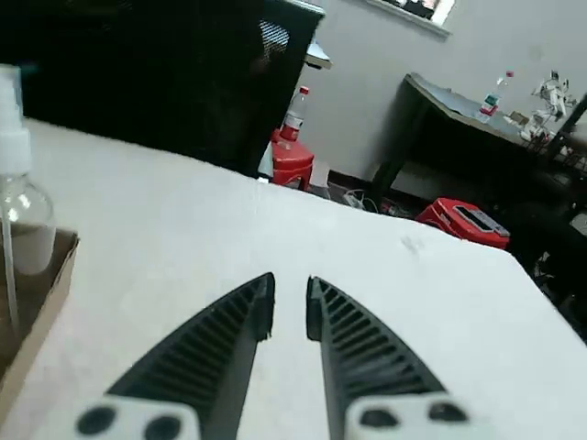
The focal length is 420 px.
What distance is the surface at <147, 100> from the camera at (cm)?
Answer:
60.5 cm
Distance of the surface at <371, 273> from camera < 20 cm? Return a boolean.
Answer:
false
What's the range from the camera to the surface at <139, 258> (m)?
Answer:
0.350 m
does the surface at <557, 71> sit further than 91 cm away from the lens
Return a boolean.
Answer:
true
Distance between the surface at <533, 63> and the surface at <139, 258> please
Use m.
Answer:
2.133 m
